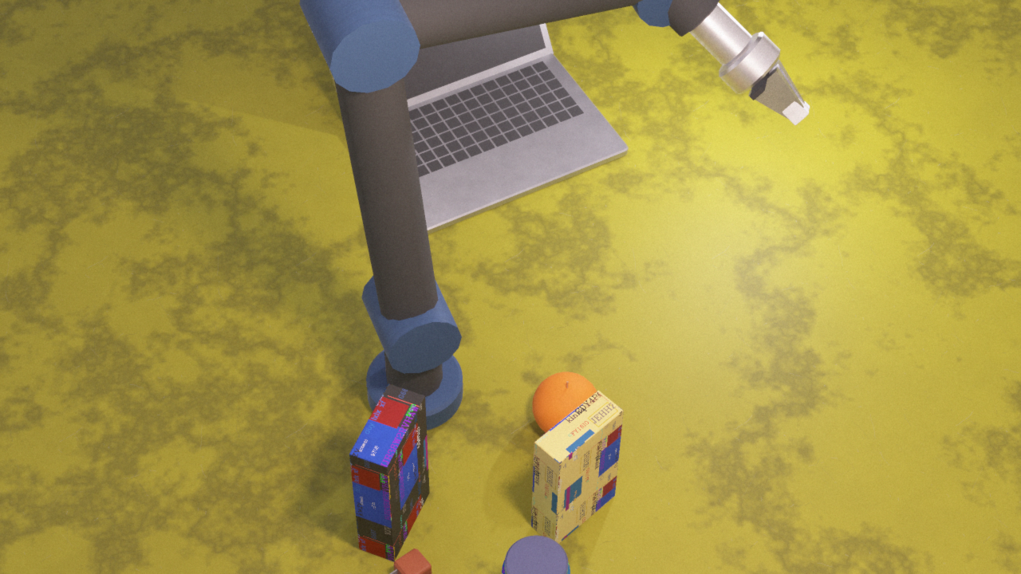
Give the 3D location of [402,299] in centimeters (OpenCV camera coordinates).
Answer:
(-11.4, 1.3, 190.9)

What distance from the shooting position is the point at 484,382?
2.112 meters

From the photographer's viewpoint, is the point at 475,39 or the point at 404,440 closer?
the point at 404,440

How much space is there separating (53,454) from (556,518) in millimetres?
581

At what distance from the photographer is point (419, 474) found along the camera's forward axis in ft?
6.380

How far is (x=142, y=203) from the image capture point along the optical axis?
7.493 ft

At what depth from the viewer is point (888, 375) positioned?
2124 millimetres

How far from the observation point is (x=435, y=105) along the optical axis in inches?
93.76

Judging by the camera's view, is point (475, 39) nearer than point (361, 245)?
No

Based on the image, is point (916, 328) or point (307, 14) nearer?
point (307, 14)

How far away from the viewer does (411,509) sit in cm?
195.8

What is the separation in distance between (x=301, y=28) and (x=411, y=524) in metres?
0.823

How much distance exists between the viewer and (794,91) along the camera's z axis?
6.484 ft

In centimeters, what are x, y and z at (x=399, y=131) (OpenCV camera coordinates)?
(-10.6, -14.8, 171.7)

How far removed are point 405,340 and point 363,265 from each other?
30.7 cm

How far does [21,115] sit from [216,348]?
485mm

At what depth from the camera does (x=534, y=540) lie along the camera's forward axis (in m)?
1.850

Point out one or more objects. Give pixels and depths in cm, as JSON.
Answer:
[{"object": "box", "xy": [576, 467], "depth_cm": 188.3}]
